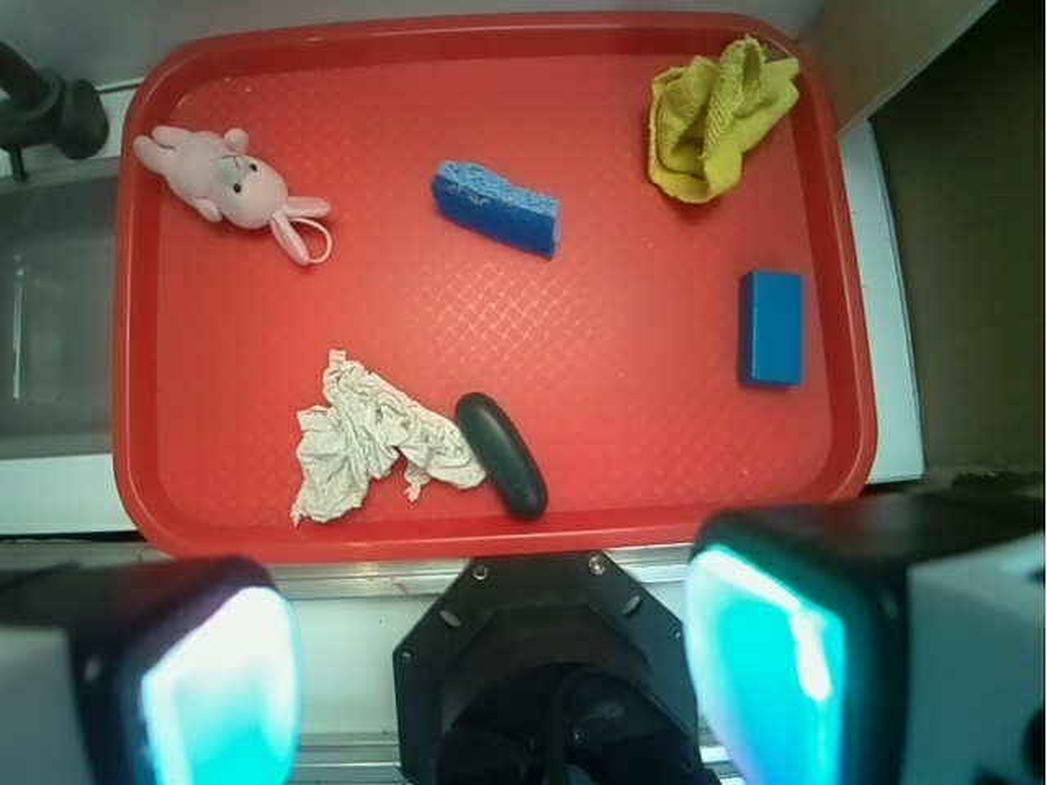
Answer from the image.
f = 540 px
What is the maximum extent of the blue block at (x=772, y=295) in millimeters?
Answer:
67 mm.
